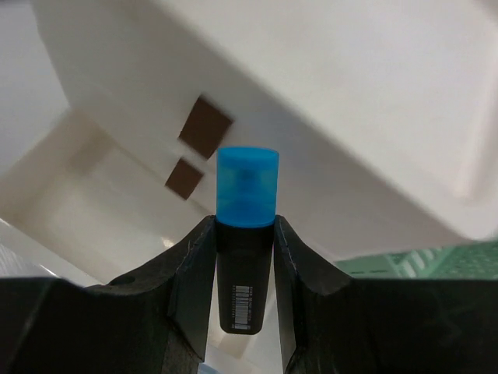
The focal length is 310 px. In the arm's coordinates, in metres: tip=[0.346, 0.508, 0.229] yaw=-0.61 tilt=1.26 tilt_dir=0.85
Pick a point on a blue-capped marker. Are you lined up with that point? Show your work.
Blue-capped marker: pixel (247, 183)
Spot straight below the gripper: (244, 223)
Offset right in the picture ≈ -0.009 m
Offset up in the picture ≈ 0.007 m
Picture right, in the arm's axes = (cos(yaw), sin(yaw)) = (cos(-0.61), sin(-0.61)) = (0.820, -0.573)
Picture up, in the arm's axes = (-sin(yaw), cos(yaw)) = (0.573, 0.820)
Move = offset right · picture right + offset up · picture up = -0.009 · (0.820, -0.573) + 0.007 · (0.573, 0.820) = (-0.003, 0.011) m
Target = tip + move = (0.346, 0.508) + (-0.003, 0.011) = (0.343, 0.519) m
Length of the move = √((-0.003)² + 0.011²) = 0.011 m
Lined up (within 0.02 m)? 0.011 < 0.02, so yes
